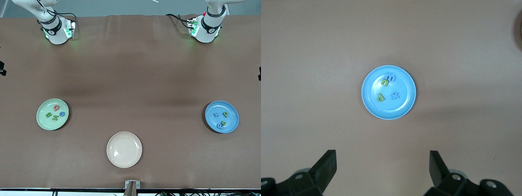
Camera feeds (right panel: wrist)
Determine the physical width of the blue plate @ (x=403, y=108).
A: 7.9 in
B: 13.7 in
A
